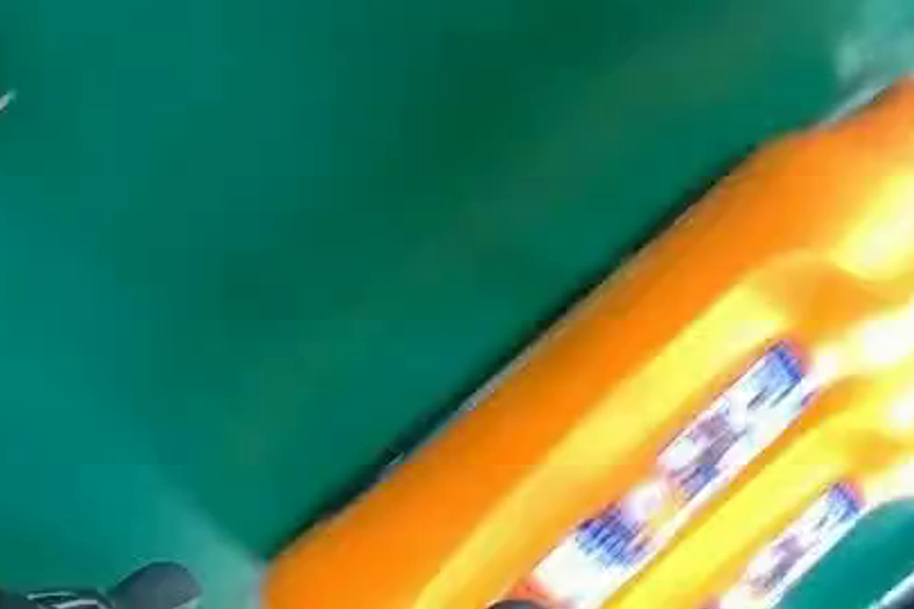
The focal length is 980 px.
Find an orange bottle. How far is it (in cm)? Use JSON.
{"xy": [781, 285], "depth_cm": 26.8}
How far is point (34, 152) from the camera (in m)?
0.205
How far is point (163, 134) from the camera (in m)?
0.215
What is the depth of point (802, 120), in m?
0.305
